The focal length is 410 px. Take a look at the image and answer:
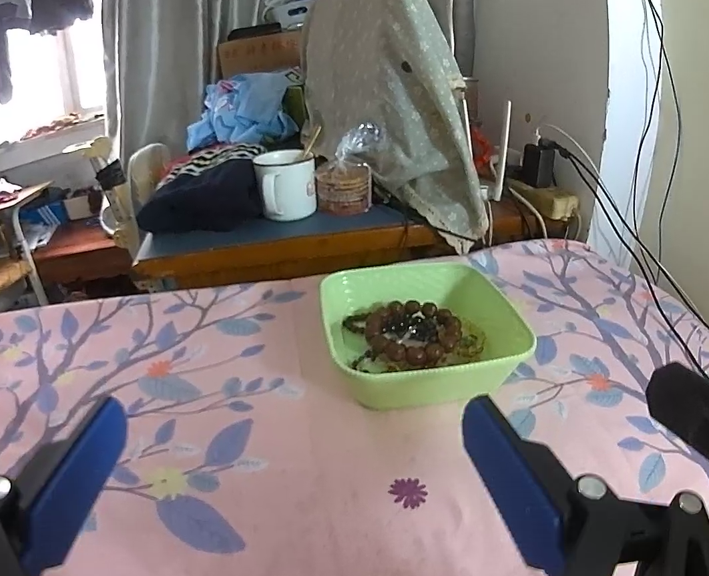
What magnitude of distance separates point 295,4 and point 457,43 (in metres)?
0.903

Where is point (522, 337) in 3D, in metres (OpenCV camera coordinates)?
(0.148, 0.042, 0.337)

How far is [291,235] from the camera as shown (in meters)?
0.538

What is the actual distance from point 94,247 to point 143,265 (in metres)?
1.143

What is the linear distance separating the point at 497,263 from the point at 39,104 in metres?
2.060

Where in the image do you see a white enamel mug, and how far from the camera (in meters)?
(284, 184), 0.538 meters

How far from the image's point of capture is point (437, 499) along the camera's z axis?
0.252m

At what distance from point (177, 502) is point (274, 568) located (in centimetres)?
8.6

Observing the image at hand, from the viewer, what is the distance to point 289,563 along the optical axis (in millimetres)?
211

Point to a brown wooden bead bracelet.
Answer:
(410, 329)

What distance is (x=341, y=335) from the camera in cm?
40.5

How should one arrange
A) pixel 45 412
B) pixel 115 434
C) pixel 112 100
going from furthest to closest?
pixel 112 100 → pixel 45 412 → pixel 115 434

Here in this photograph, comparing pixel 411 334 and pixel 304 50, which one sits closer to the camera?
pixel 411 334

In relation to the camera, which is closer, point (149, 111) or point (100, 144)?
point (100, 144)

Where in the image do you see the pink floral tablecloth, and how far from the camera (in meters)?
(286, 536), 0.227 meters

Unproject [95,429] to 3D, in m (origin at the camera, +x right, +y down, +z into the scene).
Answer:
(-0.063, 0.036, 0.083)

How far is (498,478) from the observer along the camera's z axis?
0.089m

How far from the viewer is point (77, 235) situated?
1475mm

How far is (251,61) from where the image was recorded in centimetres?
128.1

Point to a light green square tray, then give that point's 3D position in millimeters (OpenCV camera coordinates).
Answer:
(427, 386), at (58, 75, 308)

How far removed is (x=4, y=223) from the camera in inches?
45.78
